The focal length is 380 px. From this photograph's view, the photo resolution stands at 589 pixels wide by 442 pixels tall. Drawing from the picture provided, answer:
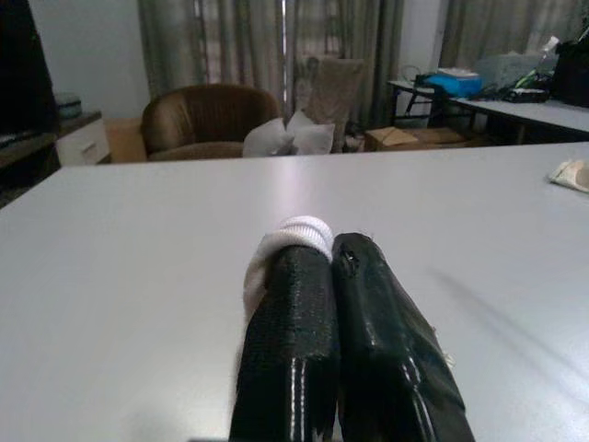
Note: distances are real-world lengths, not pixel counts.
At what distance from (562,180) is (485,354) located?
478 mm

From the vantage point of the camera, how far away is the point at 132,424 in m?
0.251

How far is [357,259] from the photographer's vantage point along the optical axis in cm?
8.1

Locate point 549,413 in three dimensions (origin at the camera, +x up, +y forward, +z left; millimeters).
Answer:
(-131, 252, -172)

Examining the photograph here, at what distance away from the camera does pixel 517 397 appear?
0.870ft

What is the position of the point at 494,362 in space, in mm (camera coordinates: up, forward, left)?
(-113, 295, -157)

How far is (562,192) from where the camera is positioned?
59.4 cm

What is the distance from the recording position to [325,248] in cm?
8.6

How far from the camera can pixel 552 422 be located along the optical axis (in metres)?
0.246

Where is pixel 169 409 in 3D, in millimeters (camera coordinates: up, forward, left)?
(-132, 261, 88)

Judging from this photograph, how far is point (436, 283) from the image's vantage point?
1.267 feet

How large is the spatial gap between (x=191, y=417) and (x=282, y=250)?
225mm

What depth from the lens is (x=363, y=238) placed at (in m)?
0.091

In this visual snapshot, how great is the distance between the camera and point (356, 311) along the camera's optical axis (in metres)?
0.066
